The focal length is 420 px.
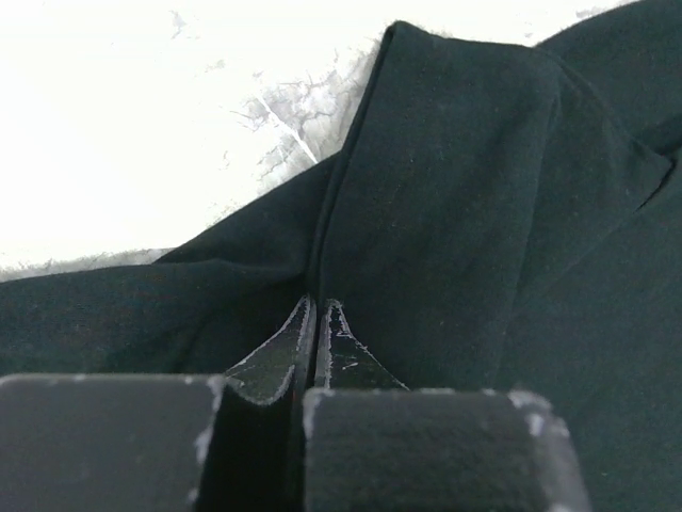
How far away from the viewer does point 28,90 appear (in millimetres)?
130

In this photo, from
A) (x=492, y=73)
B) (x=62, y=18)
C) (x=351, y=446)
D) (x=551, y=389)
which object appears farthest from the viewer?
(x=551, y=389)

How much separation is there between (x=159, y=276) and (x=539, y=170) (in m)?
0.143

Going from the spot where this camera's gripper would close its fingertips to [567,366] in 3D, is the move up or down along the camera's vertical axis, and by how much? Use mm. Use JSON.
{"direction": "down", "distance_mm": 30}

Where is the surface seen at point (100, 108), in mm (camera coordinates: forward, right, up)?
(135, -78, 49)

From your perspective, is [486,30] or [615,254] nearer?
[486,30]

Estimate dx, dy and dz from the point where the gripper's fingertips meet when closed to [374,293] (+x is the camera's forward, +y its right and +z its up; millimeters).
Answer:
(2, 19, 5)

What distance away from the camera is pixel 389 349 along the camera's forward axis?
0.152 m

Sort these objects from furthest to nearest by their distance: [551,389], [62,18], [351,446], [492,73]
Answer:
[551,389] → [492,73] → [62,18] → [351,446]

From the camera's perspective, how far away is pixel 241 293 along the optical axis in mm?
142

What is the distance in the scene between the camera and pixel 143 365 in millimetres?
138

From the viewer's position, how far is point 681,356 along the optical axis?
202 millimetres

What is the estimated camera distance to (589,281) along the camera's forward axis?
0.182 m

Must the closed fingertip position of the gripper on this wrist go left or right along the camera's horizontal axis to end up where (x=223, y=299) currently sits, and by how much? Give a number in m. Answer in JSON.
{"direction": "left", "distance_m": 0.033}

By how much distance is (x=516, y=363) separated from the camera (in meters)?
0.176

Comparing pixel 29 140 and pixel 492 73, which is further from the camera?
pixel 492 73

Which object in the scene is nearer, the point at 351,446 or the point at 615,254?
the point at 351,446

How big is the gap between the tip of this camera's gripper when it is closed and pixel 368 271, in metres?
0.021

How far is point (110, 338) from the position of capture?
0.425 feet

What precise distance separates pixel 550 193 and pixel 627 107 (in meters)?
0.055

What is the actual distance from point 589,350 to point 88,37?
0.755 feet

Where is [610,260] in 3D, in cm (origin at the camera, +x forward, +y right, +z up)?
(18.4, 12.0, -0.1)

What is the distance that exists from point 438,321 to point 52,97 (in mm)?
150

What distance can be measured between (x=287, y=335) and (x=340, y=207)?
5.8cm

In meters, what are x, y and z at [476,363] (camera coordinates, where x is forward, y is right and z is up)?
(0.154, 0.051, -0.039)

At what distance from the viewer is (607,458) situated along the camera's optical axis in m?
0.198
